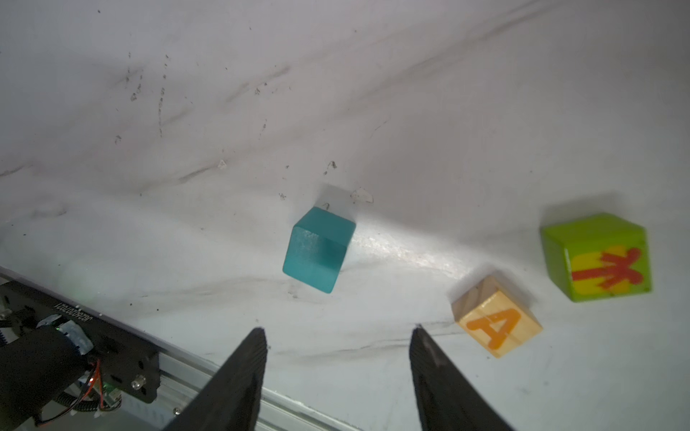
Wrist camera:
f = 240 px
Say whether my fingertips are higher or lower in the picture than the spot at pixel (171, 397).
Higher

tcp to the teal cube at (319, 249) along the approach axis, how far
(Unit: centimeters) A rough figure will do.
4

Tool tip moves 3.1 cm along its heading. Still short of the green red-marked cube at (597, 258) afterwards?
No

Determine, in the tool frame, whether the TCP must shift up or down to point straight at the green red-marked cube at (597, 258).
up

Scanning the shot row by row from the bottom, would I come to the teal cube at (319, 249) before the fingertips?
No

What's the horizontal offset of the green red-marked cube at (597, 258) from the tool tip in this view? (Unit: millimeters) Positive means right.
114

